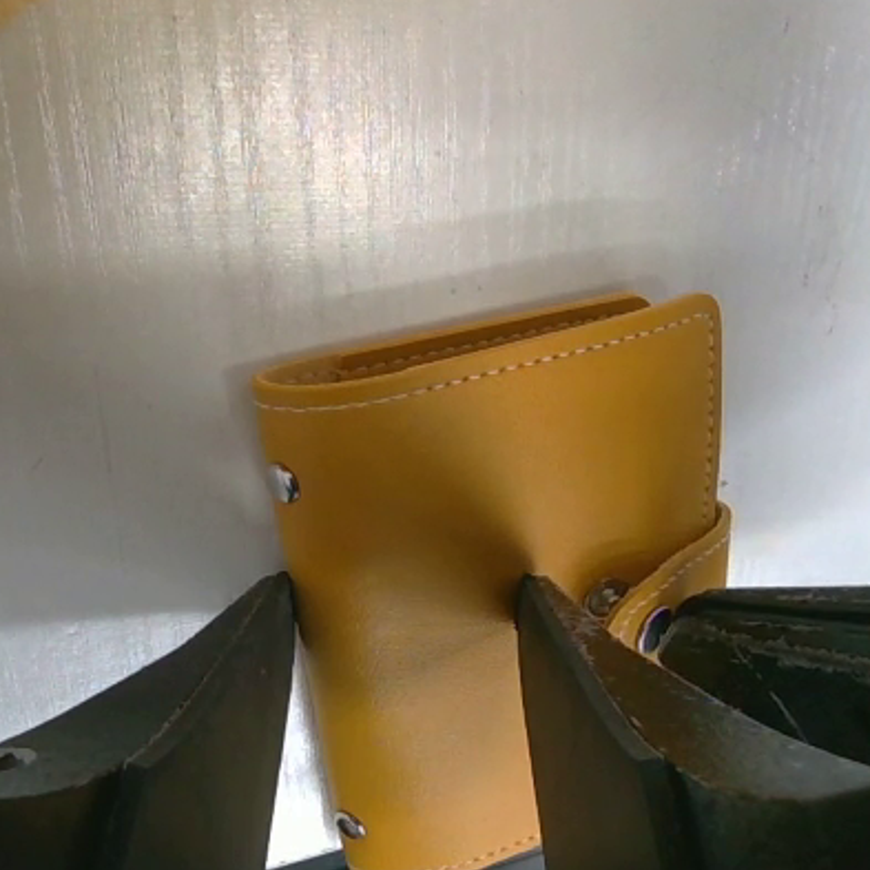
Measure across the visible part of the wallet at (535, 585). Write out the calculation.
Real span ~ 7.9 cm
Edges: (302, 630), (724, 549)
Span in pixels = sqrt((724 - 302)**2 + (630 - 549)**2) = 430 px
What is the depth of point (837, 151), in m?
0.158
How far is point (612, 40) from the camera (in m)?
0.134
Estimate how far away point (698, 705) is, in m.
0.090
